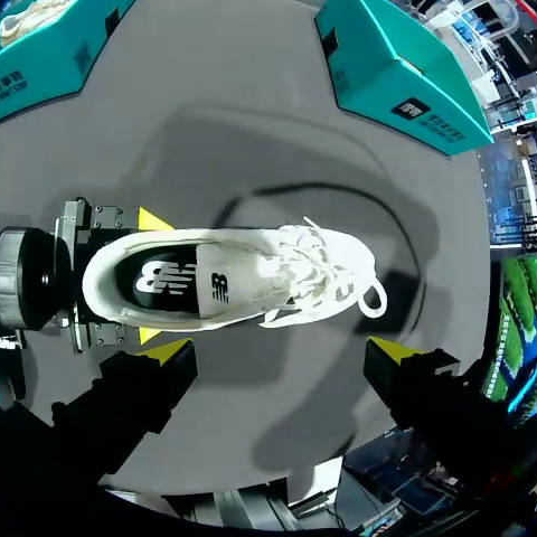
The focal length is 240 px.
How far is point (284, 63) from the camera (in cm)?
28.8
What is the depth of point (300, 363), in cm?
28.8
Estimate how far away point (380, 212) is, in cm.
34.2
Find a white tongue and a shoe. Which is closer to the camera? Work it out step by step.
White tongue: pixel (234, 276), depth ≈ 16.9 cm
Shoe: pixel (181, 280), depth ≈ 20.0 cm
Depths: 16.9 < 20.0
Closer: white tongue
